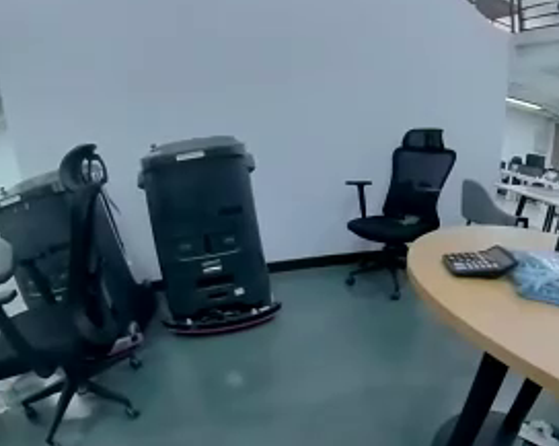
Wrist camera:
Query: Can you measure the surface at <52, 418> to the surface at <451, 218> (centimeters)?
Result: It comes to 317.5 centimeters.
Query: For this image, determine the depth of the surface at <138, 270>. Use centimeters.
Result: Close to 222.7 centimeters.
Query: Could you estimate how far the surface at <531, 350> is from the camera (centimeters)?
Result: Depth: 35.8 centimeters.
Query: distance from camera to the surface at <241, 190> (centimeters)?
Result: Approximately 163.4 centimeters.
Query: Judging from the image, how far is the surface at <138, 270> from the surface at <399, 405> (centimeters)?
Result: Around 198.7 centimeters, point to point.
